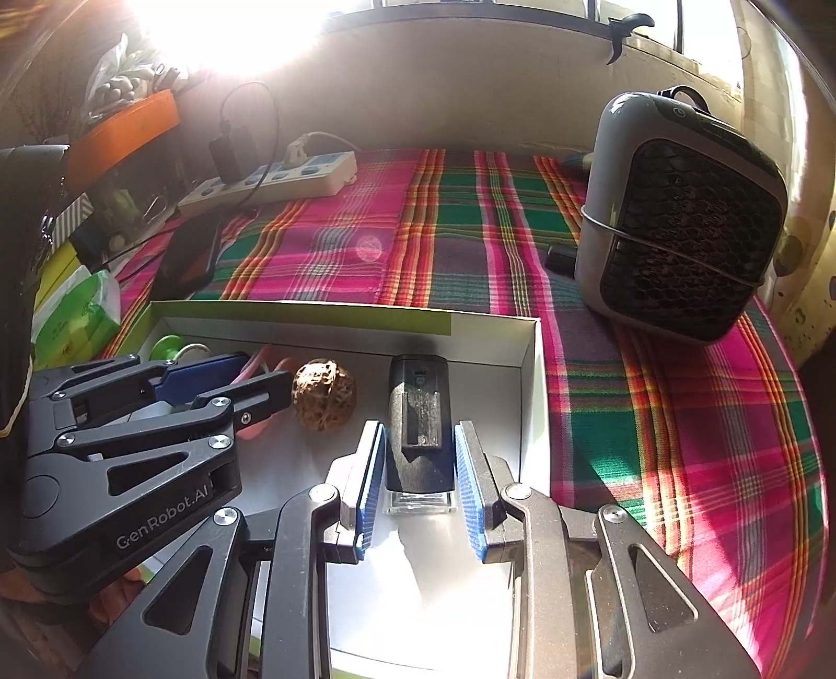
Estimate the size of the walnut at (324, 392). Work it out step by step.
Actual span ≈ 3.1 cm
Edge pixels: (324, 359), (324, 430)
Apparent span = 430 - 359 = 71 px
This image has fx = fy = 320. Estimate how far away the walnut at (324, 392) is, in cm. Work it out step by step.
Depth = focal length * actual span / apparent span = 320 * 3.1 / 71 = 14.0 cm
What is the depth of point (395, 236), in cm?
23.6
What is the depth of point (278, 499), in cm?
12.4
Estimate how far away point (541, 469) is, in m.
0.094
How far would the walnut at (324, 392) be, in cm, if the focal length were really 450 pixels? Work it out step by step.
Depth = focal length * actual span / apparent span = 450 * 3.1 / 71 = 19.6 cm
